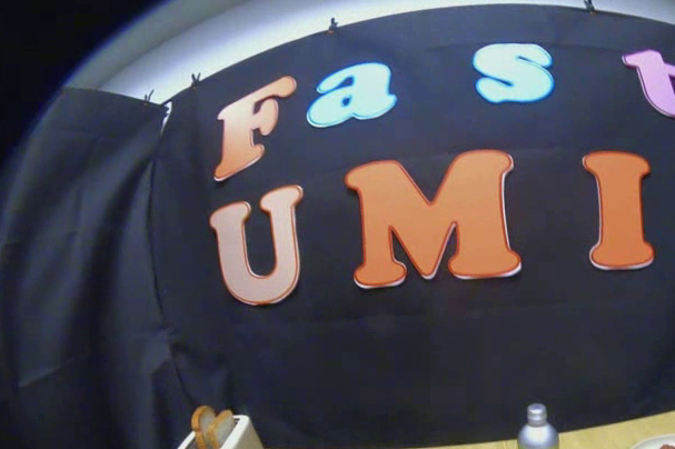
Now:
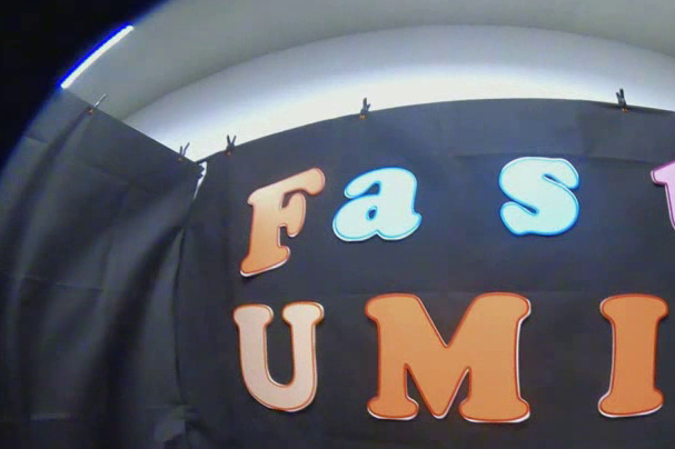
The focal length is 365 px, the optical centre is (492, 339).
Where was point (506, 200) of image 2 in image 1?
[481, 77]
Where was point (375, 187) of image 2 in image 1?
[348, 80]
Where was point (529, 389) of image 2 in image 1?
[519, 241]
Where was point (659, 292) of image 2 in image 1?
[640, 152]
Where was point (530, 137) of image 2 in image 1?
[501, 30]
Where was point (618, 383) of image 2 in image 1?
[607, 235]
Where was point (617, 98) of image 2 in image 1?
[585, 4]
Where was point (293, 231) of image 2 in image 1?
[266, 130]
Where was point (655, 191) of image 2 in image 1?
[627, 72]
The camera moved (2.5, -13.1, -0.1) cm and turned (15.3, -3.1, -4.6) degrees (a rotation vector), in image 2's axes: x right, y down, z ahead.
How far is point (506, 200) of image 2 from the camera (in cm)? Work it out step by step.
Match in image 1: (481, 77)
Lens distortion: too large to triangulate
Estimated depth ≈ 76.3 cm
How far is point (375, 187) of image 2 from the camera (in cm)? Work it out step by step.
Match in image 1: (348, 80)
Lens distortion: too large to triangulate
Estimated depth ≈ 78.9 cm
